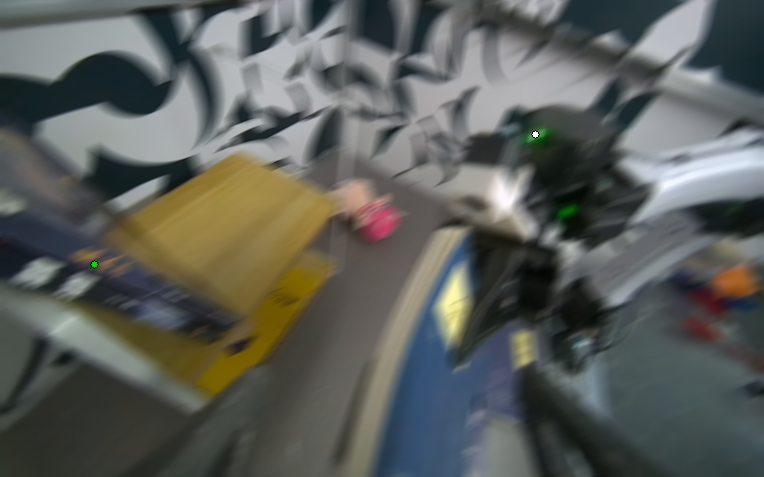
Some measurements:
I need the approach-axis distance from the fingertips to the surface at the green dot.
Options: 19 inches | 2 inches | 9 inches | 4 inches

2 inches

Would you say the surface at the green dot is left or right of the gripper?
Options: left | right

left

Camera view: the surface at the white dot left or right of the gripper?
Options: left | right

right

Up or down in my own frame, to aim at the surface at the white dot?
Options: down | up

up

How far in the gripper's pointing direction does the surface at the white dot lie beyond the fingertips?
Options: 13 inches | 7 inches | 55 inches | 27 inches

7 inches

